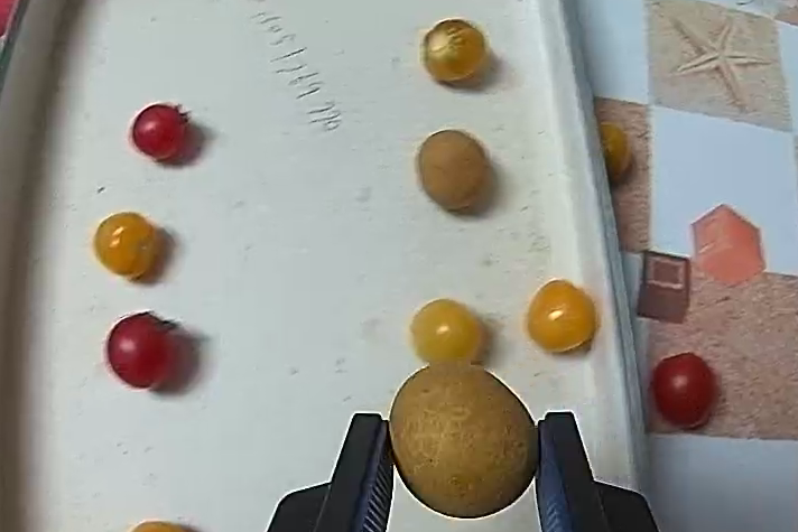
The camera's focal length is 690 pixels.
Q1. To centre the white tray at (x=267, y=18) in the frame, would a left or right pan of the camera help?
A1. Left

Q2. If a marble started at the white tray at (x=267, y=18) and rolled straight toward the right edge of the photo, would it cross the photo's centre line?
A2. Yes

